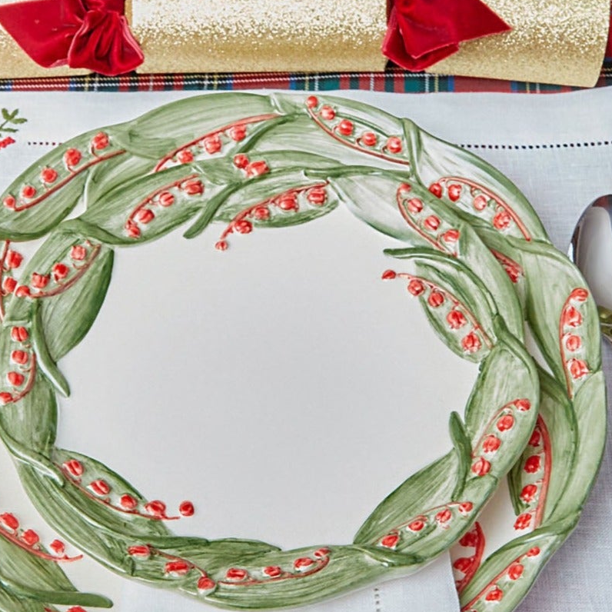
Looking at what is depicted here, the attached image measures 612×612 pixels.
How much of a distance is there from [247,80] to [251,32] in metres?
0.04

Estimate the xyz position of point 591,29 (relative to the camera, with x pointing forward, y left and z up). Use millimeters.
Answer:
(759, -179, 174)

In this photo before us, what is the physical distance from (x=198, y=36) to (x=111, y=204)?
157mm

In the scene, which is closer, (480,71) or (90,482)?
(90,482)

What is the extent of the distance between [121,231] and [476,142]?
23cm

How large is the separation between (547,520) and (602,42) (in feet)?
1.08

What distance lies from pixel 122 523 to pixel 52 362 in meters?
0.09

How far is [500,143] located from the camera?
0.75 meters

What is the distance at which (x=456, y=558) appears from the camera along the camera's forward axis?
1.93 feet

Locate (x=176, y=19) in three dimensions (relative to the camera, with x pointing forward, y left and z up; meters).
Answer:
(0.76, 0.08, 0.18)

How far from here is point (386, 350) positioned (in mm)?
632

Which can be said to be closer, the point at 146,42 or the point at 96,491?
the point at 96,491

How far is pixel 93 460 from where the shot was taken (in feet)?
1.96

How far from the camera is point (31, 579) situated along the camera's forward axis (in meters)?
0.57

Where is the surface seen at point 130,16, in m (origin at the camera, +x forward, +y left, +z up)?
(0.76, 0.11, 0.18)

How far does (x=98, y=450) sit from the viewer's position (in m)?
0.60

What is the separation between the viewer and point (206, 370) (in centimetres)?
63

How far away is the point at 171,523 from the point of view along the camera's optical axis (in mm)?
582

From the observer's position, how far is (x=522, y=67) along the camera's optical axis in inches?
30.4

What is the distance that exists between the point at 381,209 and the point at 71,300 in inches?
6.8
